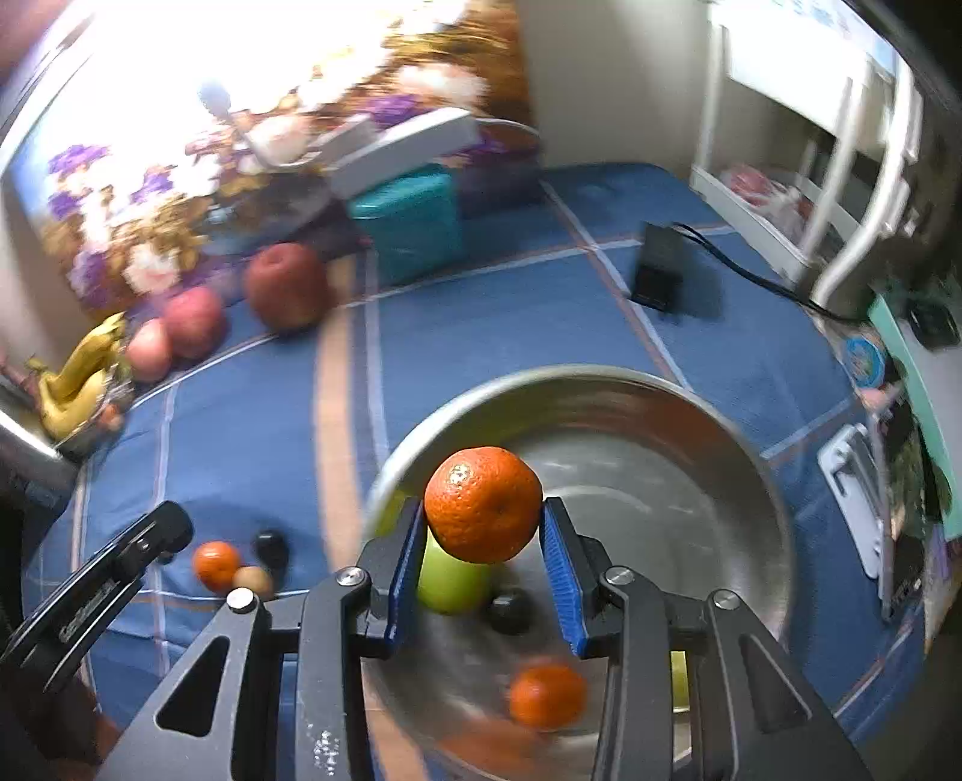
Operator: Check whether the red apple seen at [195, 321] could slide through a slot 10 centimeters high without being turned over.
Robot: yes
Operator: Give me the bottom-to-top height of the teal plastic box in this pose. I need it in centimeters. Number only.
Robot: 8.1
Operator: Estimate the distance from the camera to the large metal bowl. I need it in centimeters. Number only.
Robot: 20.2
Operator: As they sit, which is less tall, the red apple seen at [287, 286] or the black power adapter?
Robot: black power adapter
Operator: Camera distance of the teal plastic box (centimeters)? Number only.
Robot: 25.3
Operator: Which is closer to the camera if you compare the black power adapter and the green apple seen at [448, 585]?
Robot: green apple
